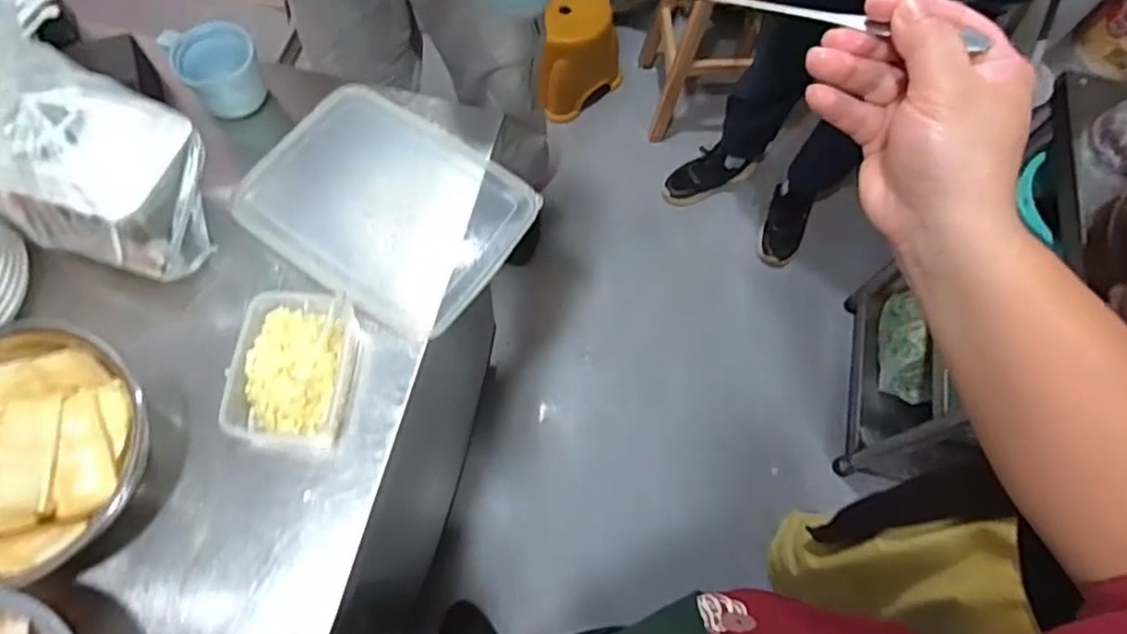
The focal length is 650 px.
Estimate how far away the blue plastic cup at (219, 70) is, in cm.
72.4
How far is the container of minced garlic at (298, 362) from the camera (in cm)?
61.2
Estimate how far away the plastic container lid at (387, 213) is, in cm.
70.8
